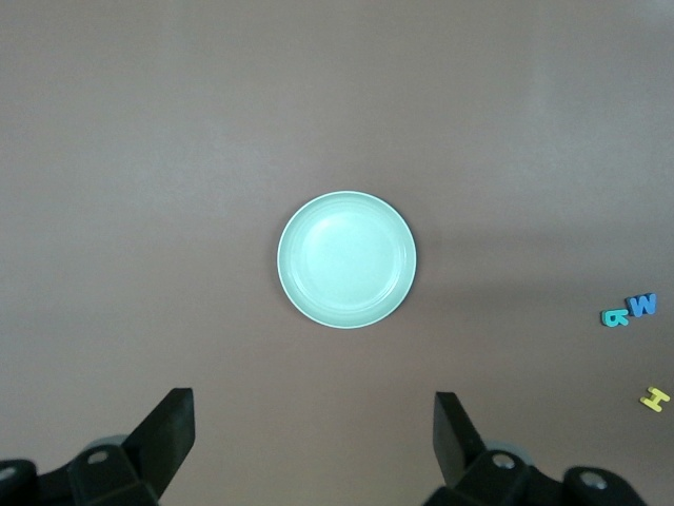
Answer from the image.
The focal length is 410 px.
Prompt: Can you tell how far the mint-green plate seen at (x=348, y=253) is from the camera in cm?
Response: 60.6 cm.

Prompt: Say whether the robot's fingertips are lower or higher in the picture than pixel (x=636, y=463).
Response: Higher.

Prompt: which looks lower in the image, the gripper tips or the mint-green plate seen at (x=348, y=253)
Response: The gripper tips.

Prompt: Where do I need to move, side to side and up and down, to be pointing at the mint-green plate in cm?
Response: Right: 2.1 cm and up: 2.9 cm.

